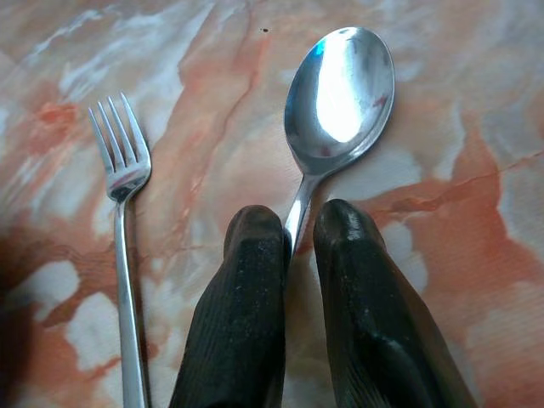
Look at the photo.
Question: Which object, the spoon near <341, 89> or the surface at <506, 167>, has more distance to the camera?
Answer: the spoon near <341, 89>

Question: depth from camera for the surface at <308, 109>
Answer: 0.139 m

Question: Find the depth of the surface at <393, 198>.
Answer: 0.117 m

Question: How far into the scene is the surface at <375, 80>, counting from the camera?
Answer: 0.133 m

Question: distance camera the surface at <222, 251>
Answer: 0.127 m

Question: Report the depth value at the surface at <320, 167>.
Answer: 0.133 m

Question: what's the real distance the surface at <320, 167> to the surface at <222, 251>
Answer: 0.049 m

